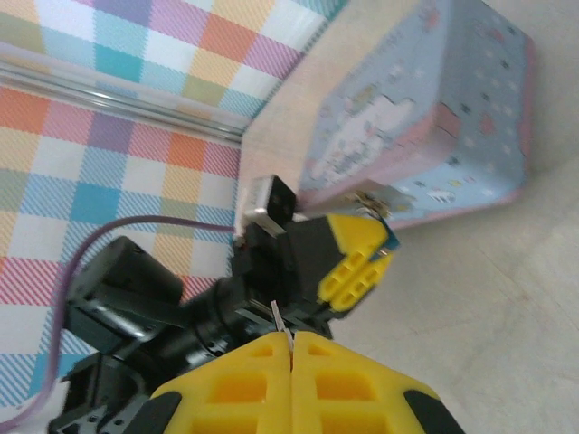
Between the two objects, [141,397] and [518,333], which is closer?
[518,333]

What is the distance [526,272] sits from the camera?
226 mm

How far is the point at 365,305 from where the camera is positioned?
14.15 inches

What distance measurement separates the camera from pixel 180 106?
85.1 cm

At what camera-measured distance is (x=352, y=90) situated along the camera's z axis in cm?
29.2

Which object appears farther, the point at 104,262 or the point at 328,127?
the point at 328,127

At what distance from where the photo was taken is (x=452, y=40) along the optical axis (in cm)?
20.3

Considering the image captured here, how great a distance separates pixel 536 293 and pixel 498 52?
0.152 m

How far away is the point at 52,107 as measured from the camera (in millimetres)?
774

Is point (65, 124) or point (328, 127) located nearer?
point (328, 127)

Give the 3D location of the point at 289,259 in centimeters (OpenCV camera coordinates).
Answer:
(0.3, 2.8, 24.9)

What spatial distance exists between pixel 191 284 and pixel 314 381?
2.604 ft

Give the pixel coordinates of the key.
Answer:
(280, 318)

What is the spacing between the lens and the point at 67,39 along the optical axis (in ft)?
2.160

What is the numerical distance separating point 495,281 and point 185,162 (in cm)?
77.7

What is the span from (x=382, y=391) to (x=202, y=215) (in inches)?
33.04

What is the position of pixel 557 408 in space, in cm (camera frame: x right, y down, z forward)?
(15.3, 10.7, 19.8)

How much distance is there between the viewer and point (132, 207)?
2.634 feet
